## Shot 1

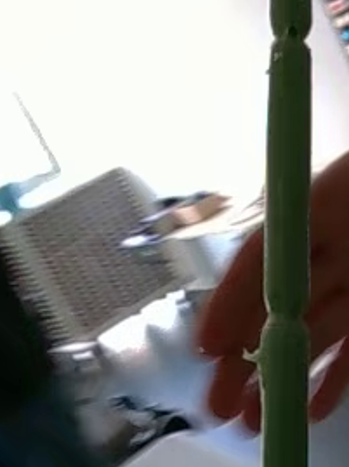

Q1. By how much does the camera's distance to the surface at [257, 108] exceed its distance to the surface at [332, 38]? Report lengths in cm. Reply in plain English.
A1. About 57 cm.

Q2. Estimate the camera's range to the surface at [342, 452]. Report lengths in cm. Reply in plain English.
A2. Approximately 219 cm.

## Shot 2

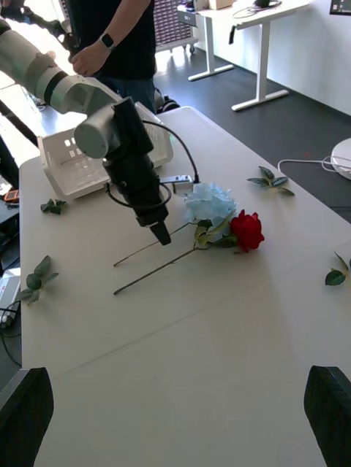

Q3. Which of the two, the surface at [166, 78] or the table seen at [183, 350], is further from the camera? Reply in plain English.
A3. The surface at [166, 78] sits farther back.

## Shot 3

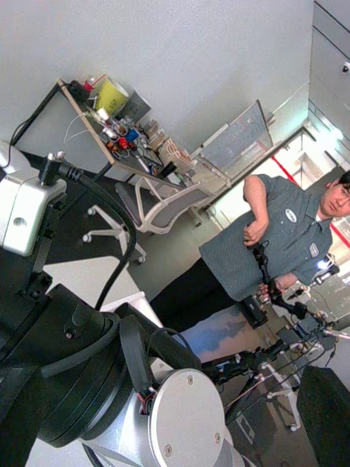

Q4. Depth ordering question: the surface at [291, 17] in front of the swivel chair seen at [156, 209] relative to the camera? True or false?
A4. false

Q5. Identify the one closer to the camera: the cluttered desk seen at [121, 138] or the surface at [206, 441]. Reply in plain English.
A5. Looks like the surface at [206, 441].

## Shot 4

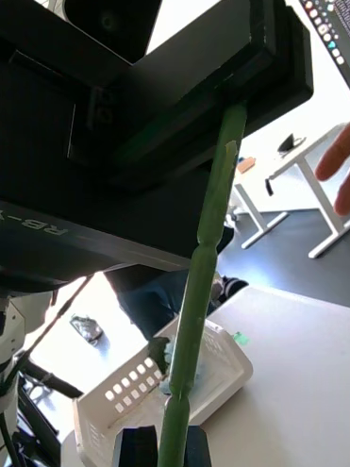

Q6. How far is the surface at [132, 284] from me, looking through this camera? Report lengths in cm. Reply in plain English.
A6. Depth: 134 cm.

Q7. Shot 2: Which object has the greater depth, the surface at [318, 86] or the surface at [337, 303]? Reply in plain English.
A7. The more distant is the surface at [318, 86].

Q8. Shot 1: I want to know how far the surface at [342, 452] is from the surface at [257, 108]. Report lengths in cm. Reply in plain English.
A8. ~159 cm

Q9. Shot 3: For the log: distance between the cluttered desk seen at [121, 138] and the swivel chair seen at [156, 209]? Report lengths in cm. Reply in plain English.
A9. 57 cm

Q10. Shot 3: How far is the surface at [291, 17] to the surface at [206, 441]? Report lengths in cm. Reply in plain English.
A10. 360 cm or so.

